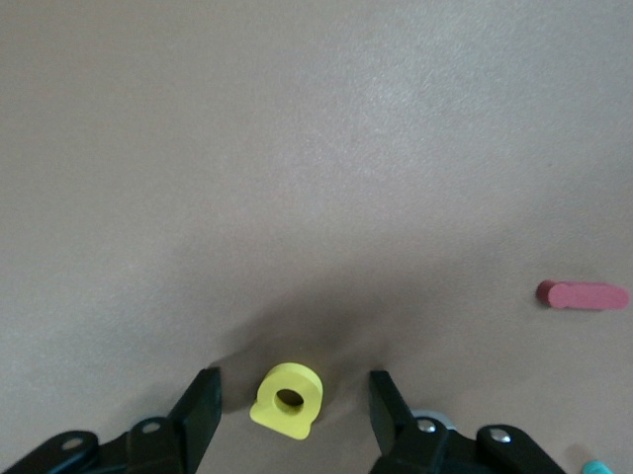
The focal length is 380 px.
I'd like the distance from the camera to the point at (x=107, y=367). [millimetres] 155 mm.
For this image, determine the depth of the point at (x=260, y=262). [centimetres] 14.8 cm.
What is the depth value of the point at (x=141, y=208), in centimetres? 14.8 cm.
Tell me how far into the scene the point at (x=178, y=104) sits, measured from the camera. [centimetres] 14.4 cm.
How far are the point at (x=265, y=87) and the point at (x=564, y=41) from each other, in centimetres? 10.9 cm.
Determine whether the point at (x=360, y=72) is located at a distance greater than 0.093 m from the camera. Yes.
